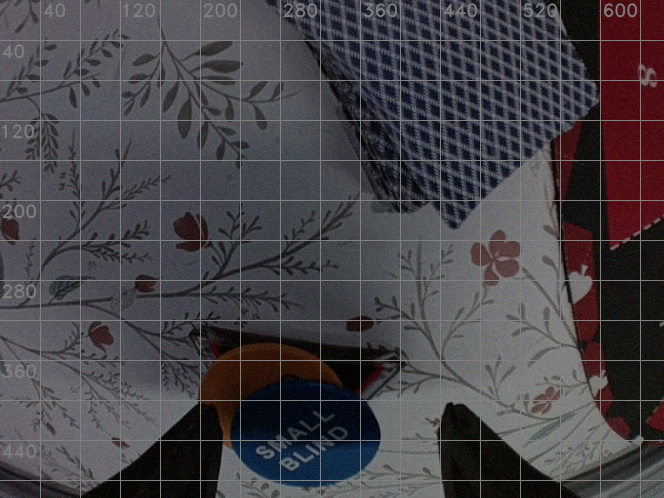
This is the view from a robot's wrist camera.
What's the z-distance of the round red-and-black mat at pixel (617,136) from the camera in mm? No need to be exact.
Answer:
97 mm or so.
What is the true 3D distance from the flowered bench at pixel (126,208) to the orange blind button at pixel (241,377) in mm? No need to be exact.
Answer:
64 mm
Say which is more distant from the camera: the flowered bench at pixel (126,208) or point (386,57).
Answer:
Farther: the flowered bench at pixel (126,208)
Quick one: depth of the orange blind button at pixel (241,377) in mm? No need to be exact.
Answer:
Depth: 98 mm.
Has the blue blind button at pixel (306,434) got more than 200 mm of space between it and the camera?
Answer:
no
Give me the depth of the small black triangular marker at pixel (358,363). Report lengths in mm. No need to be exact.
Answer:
Around 110 mm.
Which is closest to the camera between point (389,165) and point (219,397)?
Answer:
It looks like point (389,165) is nearer.
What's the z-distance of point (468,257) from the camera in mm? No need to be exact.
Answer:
Roughly 108 mm.
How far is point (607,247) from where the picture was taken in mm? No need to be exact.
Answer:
About 107 mm from the camera.
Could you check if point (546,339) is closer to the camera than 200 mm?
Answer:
yes
